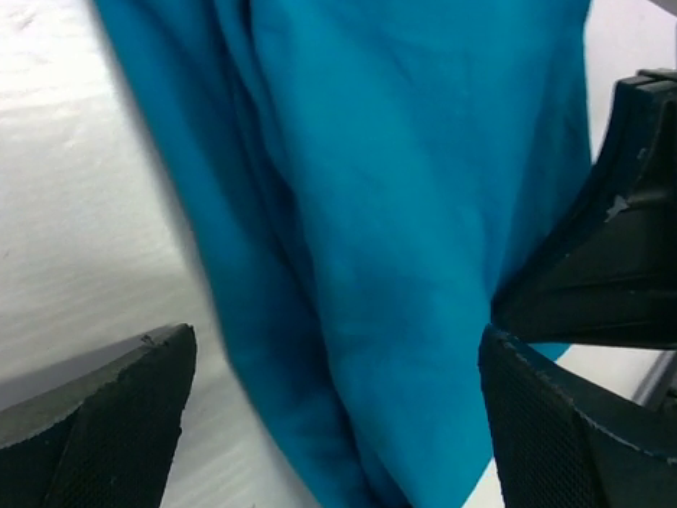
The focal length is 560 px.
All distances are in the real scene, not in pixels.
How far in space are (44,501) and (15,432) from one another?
0.41 inches

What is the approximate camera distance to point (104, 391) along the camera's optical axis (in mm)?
99

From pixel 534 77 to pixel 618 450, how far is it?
174mm

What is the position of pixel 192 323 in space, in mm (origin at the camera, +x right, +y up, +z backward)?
(-39, -19, -153)

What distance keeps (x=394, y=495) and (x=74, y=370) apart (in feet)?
0.345

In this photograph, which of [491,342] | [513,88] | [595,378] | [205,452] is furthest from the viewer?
[595,378]

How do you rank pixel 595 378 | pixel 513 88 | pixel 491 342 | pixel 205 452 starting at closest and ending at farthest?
pixel 491 342 < pixel 205 452 < pixel 513 88 < pixel 595 378

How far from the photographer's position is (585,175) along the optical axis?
26.5 cm

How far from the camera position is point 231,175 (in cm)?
15.3

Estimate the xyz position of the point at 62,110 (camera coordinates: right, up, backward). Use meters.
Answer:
(-0.060, 0.031, -0.126)

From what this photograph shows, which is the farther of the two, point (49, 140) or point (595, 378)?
point (595, 378)

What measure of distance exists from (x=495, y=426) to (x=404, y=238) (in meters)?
0.063

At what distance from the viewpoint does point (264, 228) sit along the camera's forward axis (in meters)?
0.161

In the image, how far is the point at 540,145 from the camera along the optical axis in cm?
24.1

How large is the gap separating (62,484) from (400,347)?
107mm

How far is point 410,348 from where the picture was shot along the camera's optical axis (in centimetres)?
17.3

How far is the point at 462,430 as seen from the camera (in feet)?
0.623

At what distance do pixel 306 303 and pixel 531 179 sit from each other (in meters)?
0.123

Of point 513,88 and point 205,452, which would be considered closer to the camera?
point 205,452

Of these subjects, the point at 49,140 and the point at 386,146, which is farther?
the point at 386,146

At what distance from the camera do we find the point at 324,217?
0.476 ft

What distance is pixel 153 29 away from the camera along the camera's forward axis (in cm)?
13.0

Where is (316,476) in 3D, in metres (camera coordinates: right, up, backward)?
(-0.007, -0.072, -0.180)
